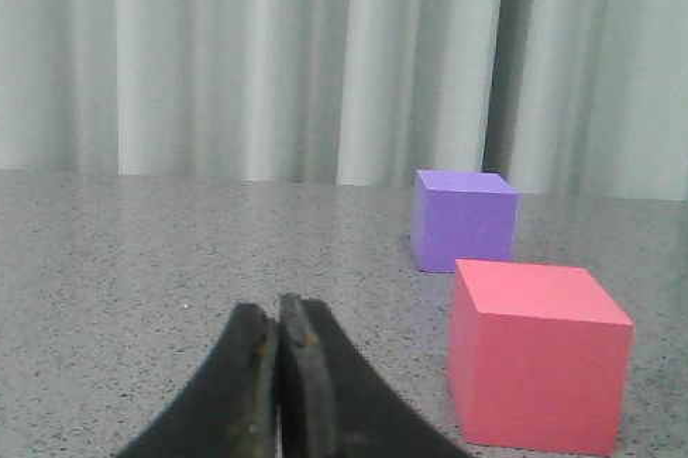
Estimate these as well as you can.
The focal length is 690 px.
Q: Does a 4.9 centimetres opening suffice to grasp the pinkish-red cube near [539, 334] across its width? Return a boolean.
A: false
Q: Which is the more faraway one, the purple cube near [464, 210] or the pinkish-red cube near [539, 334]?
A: purple cube
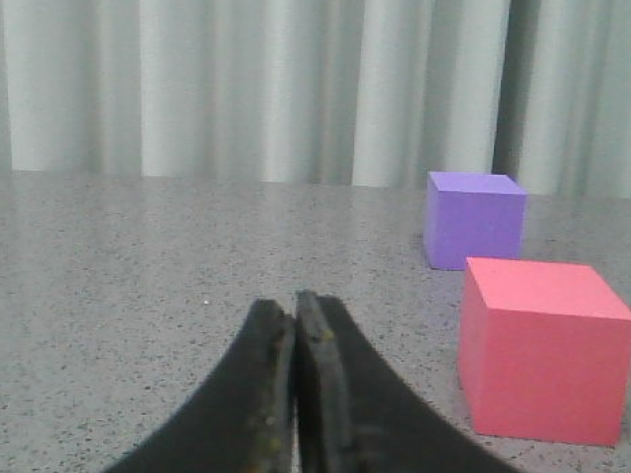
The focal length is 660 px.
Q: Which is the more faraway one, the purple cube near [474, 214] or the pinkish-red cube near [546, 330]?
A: purple cube
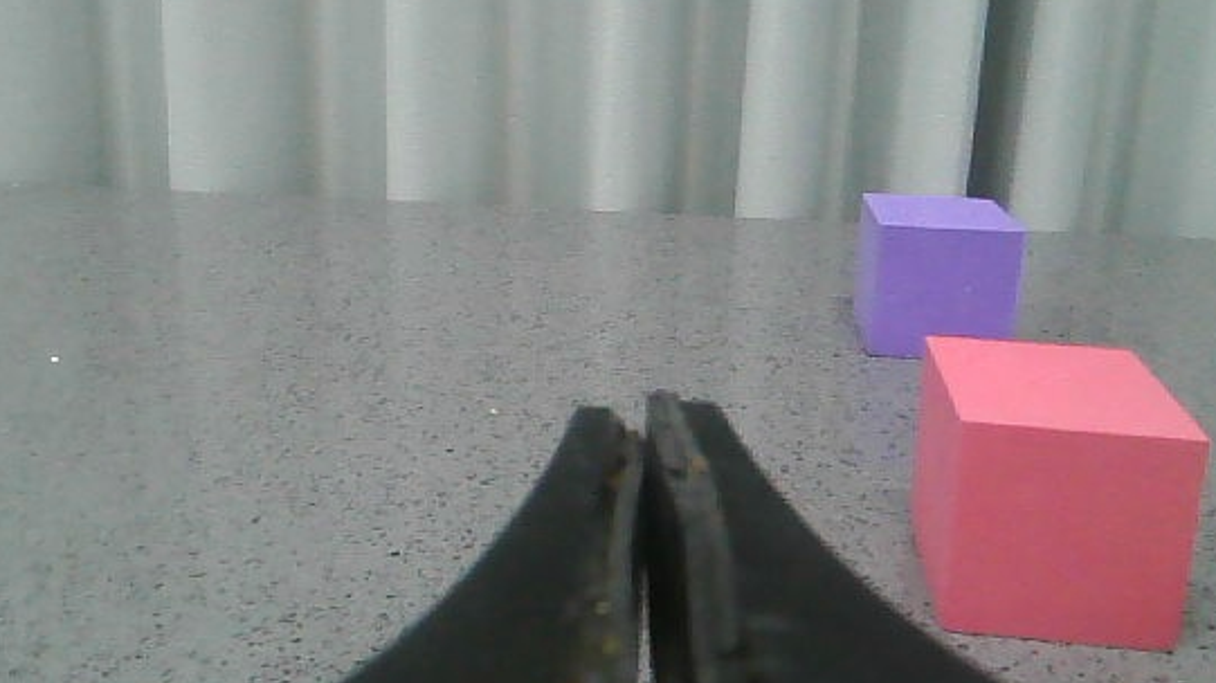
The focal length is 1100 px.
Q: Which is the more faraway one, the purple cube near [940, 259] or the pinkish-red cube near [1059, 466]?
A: purple cube
